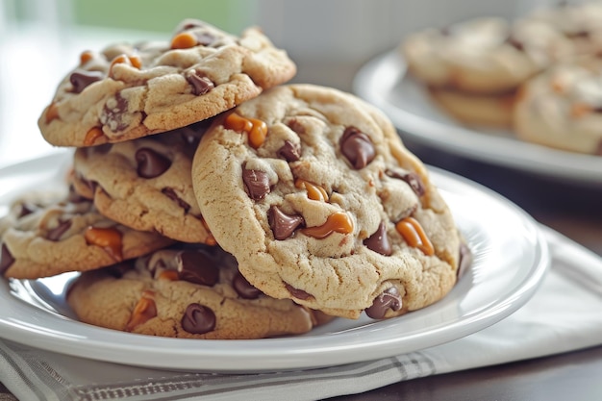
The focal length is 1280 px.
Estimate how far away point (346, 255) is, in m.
0.36
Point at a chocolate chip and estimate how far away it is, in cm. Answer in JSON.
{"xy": [197, 267], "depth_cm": 37.0}
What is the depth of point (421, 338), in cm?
33.9
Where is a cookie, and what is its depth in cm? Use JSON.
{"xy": [325, 204], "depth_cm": 36.0}
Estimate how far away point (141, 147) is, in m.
0.38
